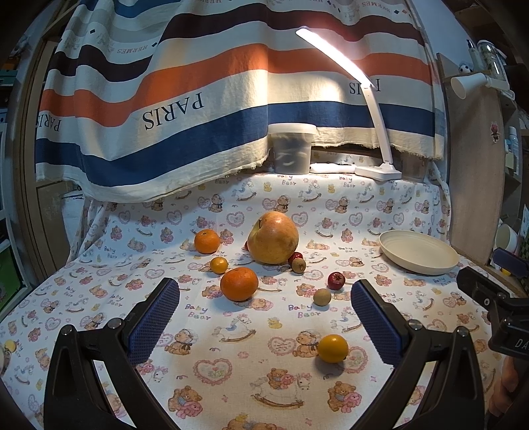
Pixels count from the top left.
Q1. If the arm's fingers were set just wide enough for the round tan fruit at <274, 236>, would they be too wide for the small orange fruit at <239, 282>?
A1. yes

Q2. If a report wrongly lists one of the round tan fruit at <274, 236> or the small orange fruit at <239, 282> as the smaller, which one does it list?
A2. the round tan fruit

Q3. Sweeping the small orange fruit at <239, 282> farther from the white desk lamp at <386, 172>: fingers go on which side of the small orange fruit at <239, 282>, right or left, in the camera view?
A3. right

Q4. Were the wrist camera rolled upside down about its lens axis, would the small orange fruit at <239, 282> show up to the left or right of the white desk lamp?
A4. right

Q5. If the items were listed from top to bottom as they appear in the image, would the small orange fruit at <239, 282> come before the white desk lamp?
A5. no

